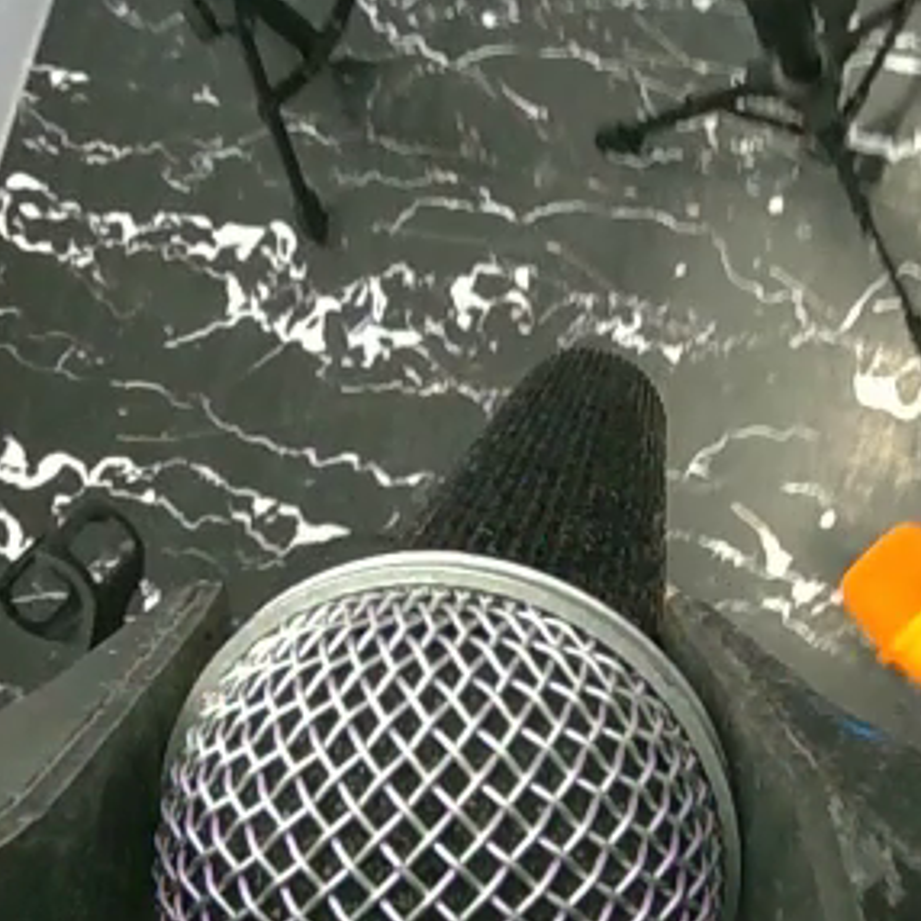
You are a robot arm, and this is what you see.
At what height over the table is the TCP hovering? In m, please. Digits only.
0.395
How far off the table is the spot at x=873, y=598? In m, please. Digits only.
0.041
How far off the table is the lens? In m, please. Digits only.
0.531
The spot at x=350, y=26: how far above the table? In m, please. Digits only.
0.000
